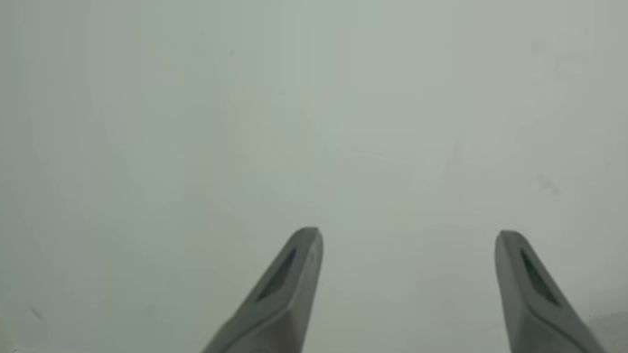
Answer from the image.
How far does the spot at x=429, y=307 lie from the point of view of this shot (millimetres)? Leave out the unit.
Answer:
616
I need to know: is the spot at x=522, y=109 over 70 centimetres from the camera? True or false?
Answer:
False
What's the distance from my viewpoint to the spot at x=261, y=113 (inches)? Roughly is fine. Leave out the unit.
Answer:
24
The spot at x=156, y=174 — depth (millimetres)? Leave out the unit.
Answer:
700
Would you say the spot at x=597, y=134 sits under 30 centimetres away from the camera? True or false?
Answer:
False
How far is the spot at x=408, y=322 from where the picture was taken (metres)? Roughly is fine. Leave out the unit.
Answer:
0.64
